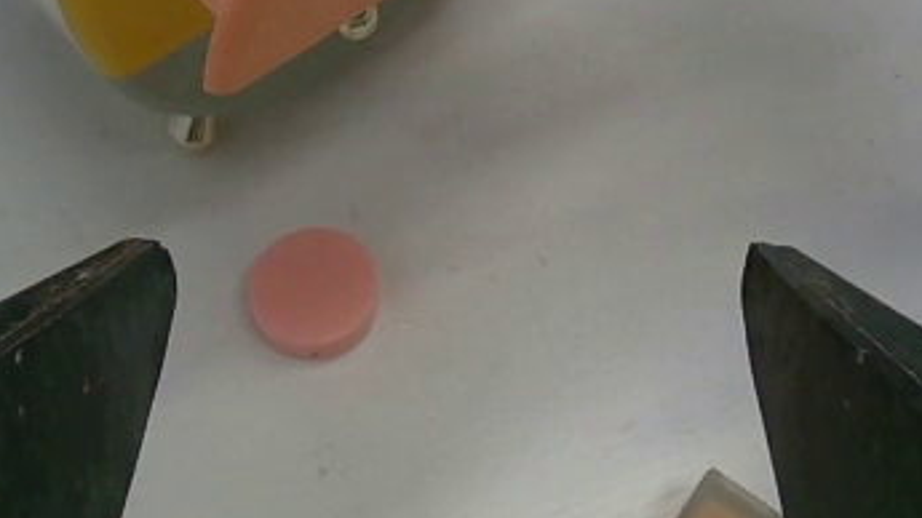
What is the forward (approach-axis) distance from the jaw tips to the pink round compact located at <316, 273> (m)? 0.161 meters.
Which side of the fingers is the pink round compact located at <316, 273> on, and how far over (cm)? 7.0 centimeters left.
